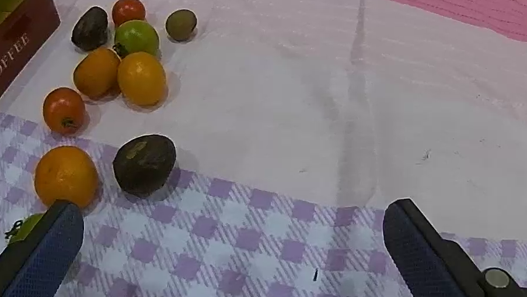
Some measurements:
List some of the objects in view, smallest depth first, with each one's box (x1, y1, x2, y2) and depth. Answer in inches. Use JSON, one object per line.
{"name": "orange fruit", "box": [34, 146, 99, 208], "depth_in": 7.1}
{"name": "green fruit", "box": [113, 134, 176, 197], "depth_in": 7.5}
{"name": "orange fruit", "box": [43, 88, 85, 135], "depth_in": 8.7}
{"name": "orange fruit", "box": [117, 52, 166, 106], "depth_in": 9.3}
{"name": "orange fruit", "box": [73, 46, 120, 99], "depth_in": 9.4}
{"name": "green fruit", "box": [114, 20, 159, 58], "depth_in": 10.2}
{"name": "green fruit", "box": [71, 6, 109, 51], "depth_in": 11.0}
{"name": "green fruit", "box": [165, 9, 197, 42], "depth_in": 11.3}

